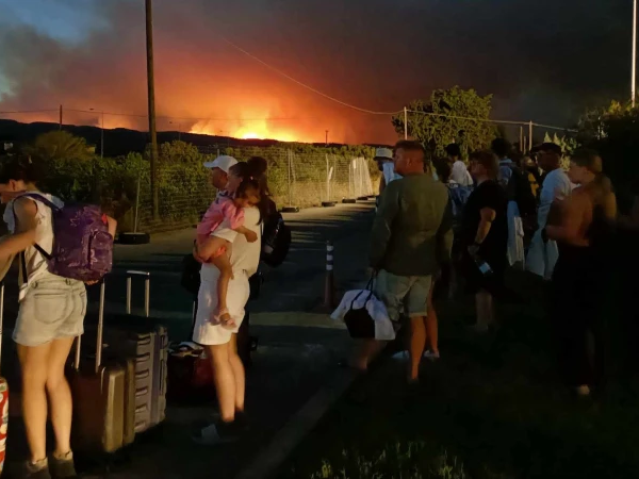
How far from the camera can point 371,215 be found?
29.6m

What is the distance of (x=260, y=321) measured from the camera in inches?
366

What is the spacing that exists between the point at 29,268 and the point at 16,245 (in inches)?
11.1

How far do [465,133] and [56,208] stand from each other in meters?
63.4

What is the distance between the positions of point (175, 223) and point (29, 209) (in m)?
18.9

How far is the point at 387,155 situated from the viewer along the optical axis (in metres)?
9.80

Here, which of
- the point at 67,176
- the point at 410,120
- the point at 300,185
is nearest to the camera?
the point at 67,176

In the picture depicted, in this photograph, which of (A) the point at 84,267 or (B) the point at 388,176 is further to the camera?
(B) the point at 388,176

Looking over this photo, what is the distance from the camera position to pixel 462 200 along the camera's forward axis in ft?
36.6

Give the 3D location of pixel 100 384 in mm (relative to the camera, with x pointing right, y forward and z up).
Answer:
(-1239, 4525, -823)

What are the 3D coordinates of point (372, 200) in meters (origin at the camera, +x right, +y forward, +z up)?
(2.79, 42.97, 2.06)

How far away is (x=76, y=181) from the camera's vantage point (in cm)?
1981

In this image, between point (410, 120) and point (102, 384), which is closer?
point (102, 384)

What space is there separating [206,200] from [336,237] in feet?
20.4

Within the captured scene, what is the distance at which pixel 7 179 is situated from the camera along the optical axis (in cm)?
414

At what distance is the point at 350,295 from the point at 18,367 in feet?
9.57

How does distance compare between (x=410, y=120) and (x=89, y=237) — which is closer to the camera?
(x=89, y=237)

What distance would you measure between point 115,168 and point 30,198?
18.2 metres

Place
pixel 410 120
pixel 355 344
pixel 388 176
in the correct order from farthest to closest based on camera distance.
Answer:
pixel 410 120 > pixel 388 176 > pixel 355 344

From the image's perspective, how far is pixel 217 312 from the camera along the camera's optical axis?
488cm

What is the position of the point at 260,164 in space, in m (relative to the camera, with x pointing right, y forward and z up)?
(-0.40, 5.41, 0.50)

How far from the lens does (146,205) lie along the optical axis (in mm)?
21659

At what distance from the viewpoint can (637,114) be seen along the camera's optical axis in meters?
20.6
